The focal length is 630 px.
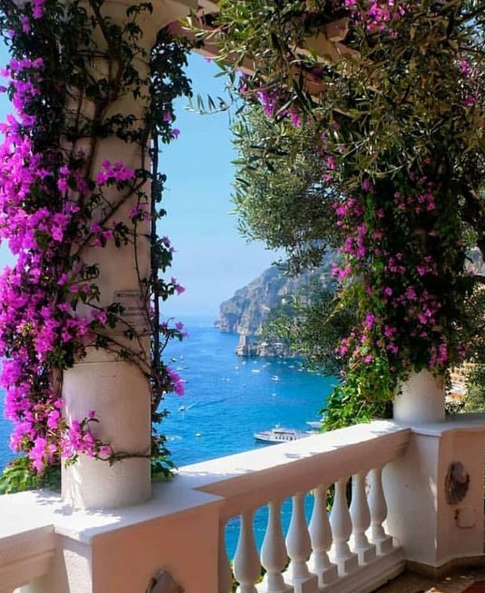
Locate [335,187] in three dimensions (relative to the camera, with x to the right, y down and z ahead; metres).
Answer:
(0.78, -0.92, 5.29)

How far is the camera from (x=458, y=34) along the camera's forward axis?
1.69 meters

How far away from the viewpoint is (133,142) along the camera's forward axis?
6.53 feet

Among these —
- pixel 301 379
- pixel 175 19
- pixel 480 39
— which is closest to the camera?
pixel 175 19

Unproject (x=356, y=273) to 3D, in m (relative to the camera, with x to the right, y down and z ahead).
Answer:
(0.63, -0.13, 3.54)

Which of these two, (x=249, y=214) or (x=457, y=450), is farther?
(x=249, y=214)

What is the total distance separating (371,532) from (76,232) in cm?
234

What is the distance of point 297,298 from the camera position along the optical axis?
20.9ft

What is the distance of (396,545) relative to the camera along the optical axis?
3431 millimetres

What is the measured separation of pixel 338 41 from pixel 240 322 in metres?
11.8

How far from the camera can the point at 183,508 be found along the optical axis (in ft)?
6.70

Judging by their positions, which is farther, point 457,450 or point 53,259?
point 457,450

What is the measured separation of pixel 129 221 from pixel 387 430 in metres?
1.99

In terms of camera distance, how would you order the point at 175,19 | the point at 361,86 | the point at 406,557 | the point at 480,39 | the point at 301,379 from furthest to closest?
the point at 301,379
the point at 406,557
the point at 480,39
the point at 175,19
the point at 361,86

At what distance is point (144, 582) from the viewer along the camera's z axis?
76.2 inches

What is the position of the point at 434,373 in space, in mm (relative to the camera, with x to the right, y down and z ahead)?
(1037, 415, 3484)

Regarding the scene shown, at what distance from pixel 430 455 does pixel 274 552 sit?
3.69ft

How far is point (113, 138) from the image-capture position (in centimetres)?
195

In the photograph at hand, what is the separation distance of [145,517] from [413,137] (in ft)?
5.18

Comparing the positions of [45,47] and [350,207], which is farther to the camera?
[350,207]

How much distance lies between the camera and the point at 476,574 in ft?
11.2

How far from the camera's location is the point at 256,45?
157 cm

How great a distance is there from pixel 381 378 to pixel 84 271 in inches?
84.2
